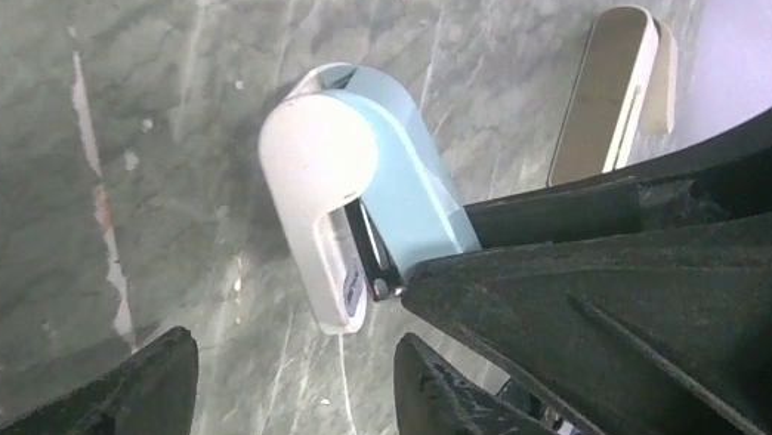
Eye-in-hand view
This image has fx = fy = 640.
Prompt: Let's figure out how wide the stapler at (366, 201) is. (Unit: mm)
Response: 38 millimetres

Prompt: How long would the stapler at (366, 201) be if I held it up to a ruler in mm?
Response: 53 millimetres

